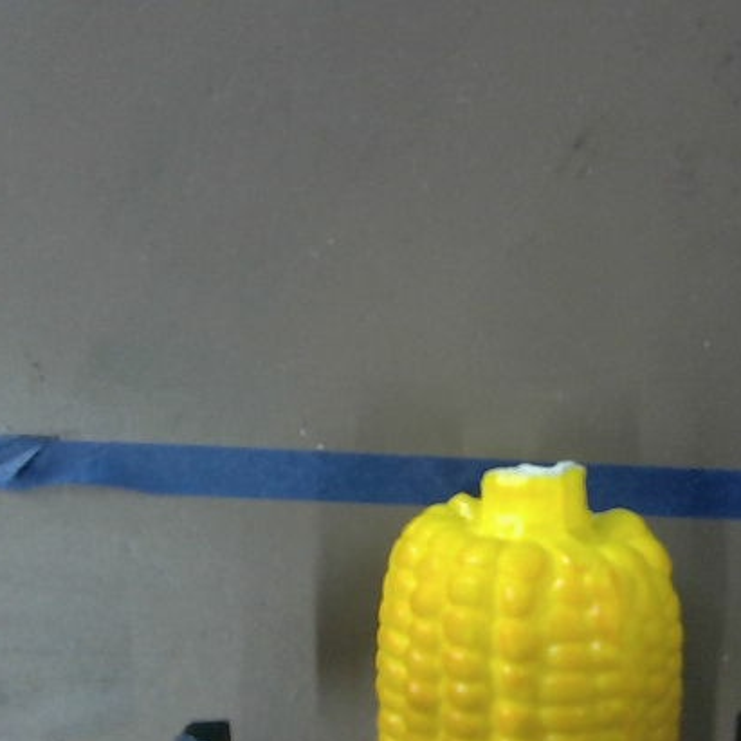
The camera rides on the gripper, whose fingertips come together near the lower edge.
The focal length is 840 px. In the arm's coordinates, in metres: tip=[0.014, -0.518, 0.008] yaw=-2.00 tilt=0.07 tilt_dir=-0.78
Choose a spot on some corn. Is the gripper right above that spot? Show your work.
Corn: pixel (530, 631)
Where the gripper would land: (478, 737)
Gap right in the image: about 0.005 m
Gap up in the image: about 0.031 m
Image right, in the arm's axes = (cos(yaw), sin(yaw)) = (cos(-2.00), sin(-2.00)) = (-0.416, -0.909)
Image up, in the arm's axes = (-sin(yaw), cos(yaw)) = (0.909, -0.416)
Move = gap right * image right + gap up * image up = 0.005 * (-0.416, -0.909) + 0.031 * (0.909, -0.416) = (0.026, -0.017) m
New position = tip + move = (0.014, -0.518) + (0.026, -0.017) = (0.040, -0.535) m
Distance to move = sqrt(0.026^2 + (-0.017)^2) = 0.031 m
Lined up (within 0.02 m)? 0.031 >= 0.02, so no
